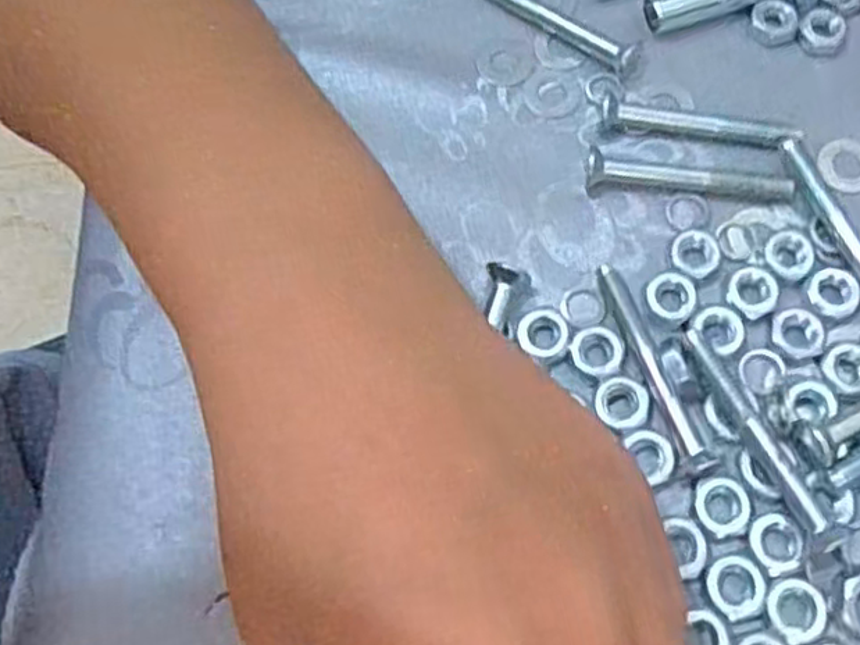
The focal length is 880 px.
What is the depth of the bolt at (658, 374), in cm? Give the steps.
Edge pixels: (599, 268), (703, 470)
Physical size ≈ 5.5 cm
Size in the image = √((703 − 599)² + (470 − 268)²) = 227 px
Distance = focal length × physical size ÷ size in the image = 880 × 5.5 ÷ 227 = 21.3 cm
